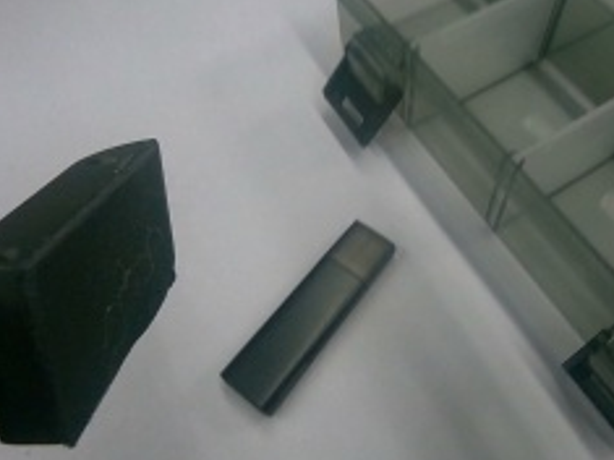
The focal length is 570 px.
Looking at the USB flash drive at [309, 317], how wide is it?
0.6 inches
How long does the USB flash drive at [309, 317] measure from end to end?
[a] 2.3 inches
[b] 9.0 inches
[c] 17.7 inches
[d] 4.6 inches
a
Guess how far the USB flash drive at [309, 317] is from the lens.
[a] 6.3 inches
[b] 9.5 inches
a
